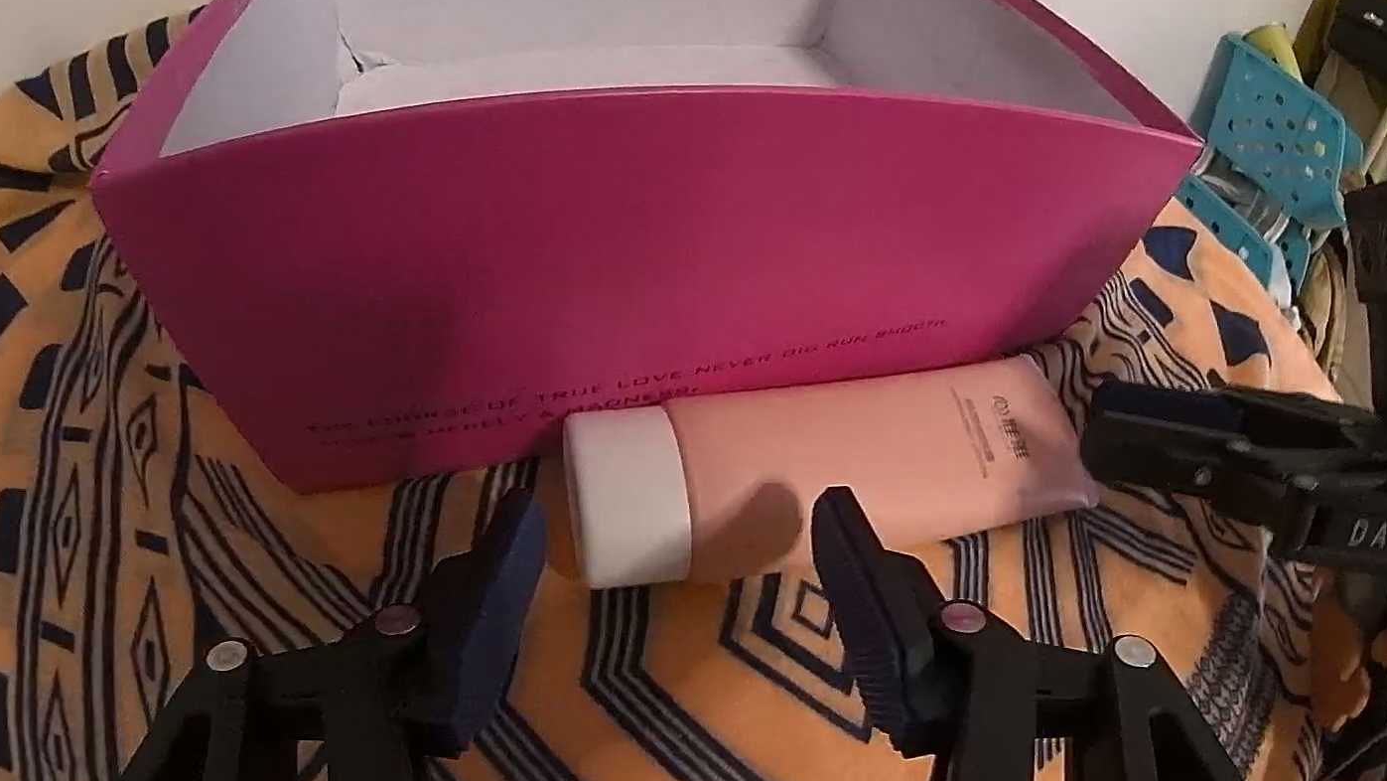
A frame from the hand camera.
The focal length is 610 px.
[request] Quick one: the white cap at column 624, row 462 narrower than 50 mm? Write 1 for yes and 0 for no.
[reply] 1
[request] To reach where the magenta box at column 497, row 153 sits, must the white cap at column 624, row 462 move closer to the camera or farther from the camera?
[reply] closer
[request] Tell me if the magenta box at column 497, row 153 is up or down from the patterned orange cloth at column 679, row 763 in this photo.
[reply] up
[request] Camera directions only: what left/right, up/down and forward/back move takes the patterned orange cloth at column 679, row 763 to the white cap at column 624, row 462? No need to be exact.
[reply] 12 mm left, 67 mm up, 17 mm forward
